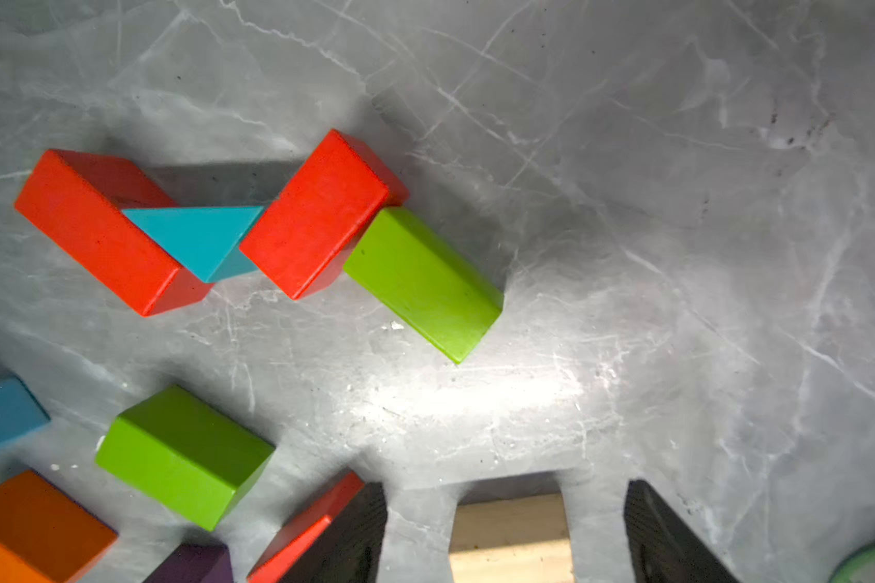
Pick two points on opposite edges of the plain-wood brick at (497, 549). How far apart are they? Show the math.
Physical size ~ 5.9 cm
Opposite edges: (448, 555), (569, 541)
Apparent size = sqrt((569 - 448)**2 + (555 - 541)**2) = 122 px
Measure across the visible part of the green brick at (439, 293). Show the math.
Physical size ~ 6.0 cm
Opposite edges: (366, 232), (486, 332)
Apparent size = sqrt((486 - 366)**2 + (332 - 232)**2) = 156 px
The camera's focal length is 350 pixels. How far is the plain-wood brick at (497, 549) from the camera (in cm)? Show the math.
Depth = focal length * physical size / apparent size = 350 * 5.9 / 122 = 16.9 cm
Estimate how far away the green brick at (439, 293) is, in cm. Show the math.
Depth = focal length * physical size / apparent size = 350 * 6.0 / 156 = 13.5 cm
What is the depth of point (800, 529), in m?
0.20
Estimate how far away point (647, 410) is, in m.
0.18
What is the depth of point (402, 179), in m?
0.16
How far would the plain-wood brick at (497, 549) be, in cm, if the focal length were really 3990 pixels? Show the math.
Depth = focal length * physical size / apparent size = 3990 * 5.9 / 122 = 193.0 cm
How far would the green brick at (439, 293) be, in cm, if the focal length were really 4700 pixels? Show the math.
Depth = focal length * physical size / apparent size = 4700 * 6.0 / 156 = 180.8 cm
